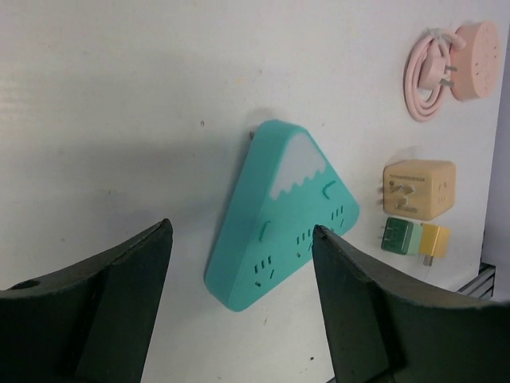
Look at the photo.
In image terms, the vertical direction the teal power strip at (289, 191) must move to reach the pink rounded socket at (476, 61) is up.
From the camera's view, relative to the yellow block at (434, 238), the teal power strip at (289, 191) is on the left.
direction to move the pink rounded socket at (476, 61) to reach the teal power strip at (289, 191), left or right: left
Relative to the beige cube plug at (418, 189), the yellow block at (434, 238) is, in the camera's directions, 68 mm right, 65 mm down and 87 mm forward.
